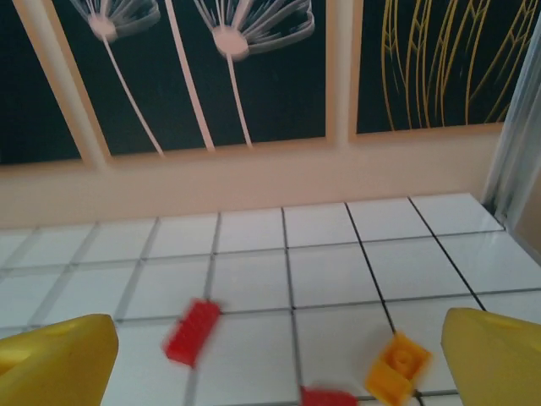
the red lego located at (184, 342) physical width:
33 millimetres
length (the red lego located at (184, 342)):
65 millimetres
